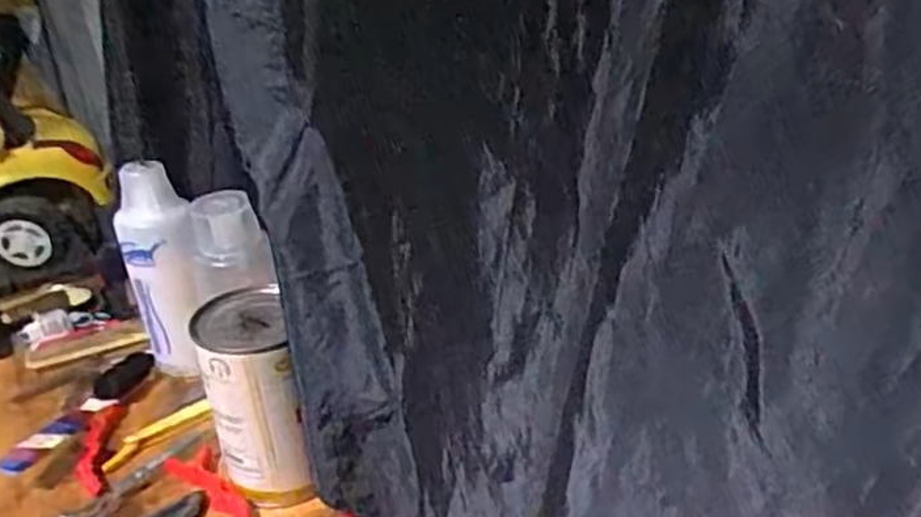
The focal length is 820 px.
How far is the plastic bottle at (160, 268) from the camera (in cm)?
69.6
